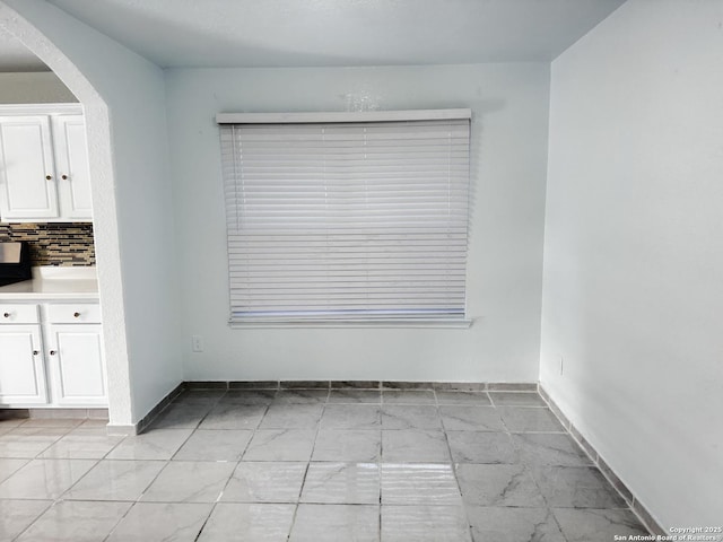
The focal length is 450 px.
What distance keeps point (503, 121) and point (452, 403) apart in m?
2.11

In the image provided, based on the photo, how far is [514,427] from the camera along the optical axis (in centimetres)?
296

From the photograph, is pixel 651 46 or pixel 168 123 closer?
pixel 651 46

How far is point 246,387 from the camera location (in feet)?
11.8

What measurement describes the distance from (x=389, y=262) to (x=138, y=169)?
1862 millimetres

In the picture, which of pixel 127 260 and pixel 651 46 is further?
pixel 127 260

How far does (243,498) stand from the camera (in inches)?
89.0

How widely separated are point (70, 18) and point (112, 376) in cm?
206

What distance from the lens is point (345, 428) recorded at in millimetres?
2955

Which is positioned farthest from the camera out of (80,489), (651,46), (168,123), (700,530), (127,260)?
(168,123)

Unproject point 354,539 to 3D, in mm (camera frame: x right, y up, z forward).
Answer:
(-32, -1183, 1972)

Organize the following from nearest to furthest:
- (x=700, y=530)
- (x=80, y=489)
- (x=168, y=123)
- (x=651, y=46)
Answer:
1. (x=700, y=530)
2. (x=651, y=46)
3. (x=80, y=489)
4. (x=168, y=123)

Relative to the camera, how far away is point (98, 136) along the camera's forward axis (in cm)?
267

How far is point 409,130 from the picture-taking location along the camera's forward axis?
3287 mm

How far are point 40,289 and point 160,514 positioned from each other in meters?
1.92

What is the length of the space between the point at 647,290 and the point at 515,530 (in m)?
1.24

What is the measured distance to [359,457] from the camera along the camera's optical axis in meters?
2.61

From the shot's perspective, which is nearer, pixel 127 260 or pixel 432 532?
pixel 432 532

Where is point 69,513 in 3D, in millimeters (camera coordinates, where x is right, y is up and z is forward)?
(-1412, -1172, 2162)

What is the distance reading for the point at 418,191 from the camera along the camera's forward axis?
3.35 metres

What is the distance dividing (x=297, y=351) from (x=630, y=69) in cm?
281

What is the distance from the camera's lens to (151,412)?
10.1 feet

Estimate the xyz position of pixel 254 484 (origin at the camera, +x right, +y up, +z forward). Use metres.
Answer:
(-0.57, -1.14, 2.37)
